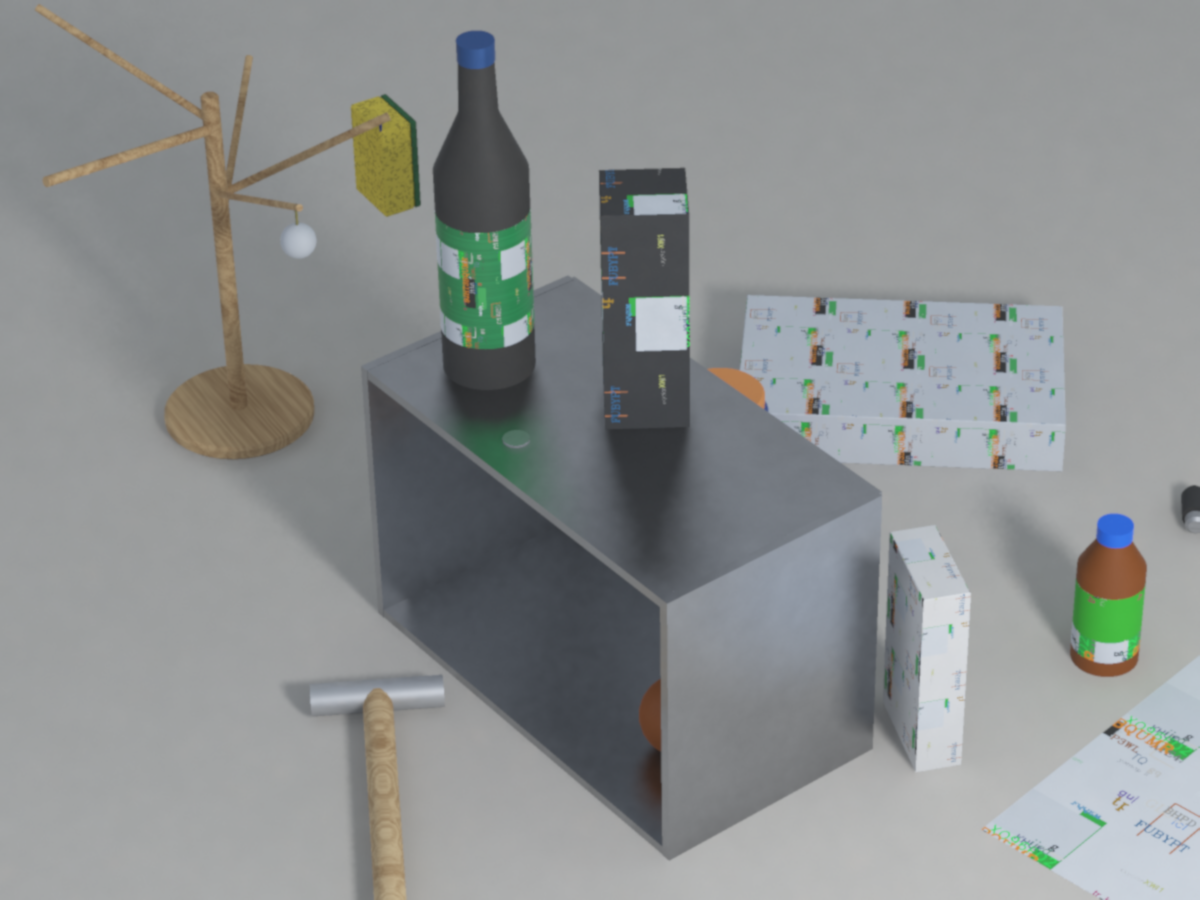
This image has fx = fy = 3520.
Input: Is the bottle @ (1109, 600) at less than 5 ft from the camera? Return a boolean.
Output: false
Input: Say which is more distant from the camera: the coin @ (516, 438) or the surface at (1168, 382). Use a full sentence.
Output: Seen from the camera, of the coin @ (516, 438) and the surface at (1168, 382) the further one is the surface at (1168, 382).
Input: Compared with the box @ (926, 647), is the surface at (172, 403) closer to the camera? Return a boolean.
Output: false
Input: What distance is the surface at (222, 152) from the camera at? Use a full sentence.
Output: The surface at (222, 152) appears at a camera distance of 10.1 ft.
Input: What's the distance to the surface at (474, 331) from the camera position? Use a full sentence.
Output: Relative to the camera, the surface at (474, 331) sits at a depth of 9.2 ft.
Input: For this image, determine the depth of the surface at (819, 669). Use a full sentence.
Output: Seen from the camera, the surface at (819, 669) lies at a depth of 9.1 ft.
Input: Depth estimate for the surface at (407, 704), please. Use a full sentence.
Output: The image puts the surface at (407, 704) at a depth of 9.5 ft.
